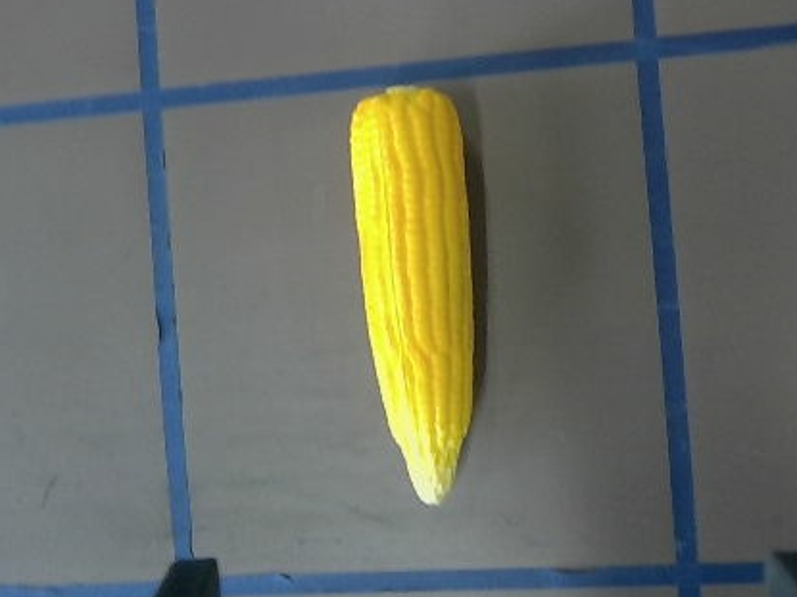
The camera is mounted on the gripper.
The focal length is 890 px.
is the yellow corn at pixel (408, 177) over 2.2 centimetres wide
Yes
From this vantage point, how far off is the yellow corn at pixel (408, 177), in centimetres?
Depth: 38.5 centimetres.
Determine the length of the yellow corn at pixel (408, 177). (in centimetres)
Looks like 18.6 centimetres.
